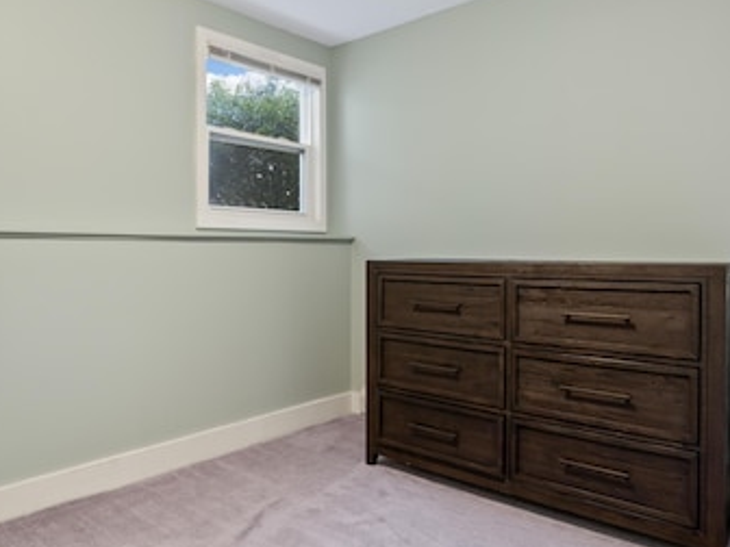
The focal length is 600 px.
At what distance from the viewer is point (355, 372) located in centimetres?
373

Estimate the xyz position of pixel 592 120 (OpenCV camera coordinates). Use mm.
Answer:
(971, -679, 2783)

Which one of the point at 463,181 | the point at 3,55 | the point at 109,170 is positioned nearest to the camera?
the point at 3,55

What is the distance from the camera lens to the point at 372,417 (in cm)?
283

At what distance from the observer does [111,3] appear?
2.44 m

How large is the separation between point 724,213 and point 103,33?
261cm

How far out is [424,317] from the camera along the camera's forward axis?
8.73ft

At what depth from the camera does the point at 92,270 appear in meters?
2.37

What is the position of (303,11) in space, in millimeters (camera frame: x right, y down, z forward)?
(-343, -1380, 3091)

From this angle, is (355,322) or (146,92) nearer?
(146,92)

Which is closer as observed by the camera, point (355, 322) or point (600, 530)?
point (600, 530)

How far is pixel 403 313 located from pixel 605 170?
107cm

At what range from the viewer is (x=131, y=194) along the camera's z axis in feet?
8.32

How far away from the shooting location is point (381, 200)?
11.4 feet

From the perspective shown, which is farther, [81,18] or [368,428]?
[368,428]

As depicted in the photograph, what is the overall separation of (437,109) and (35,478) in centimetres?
258

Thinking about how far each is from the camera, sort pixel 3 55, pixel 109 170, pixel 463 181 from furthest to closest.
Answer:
pixel 463 181, pixel 109 170, pixel 3 55

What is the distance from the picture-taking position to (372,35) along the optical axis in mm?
3476

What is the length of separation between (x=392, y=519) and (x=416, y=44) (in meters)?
2.41

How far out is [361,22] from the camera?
3299 mm

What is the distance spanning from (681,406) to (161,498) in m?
1.91

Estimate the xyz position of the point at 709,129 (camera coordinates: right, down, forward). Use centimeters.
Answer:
(131, -56, 252)

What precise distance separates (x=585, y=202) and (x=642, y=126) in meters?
0.38
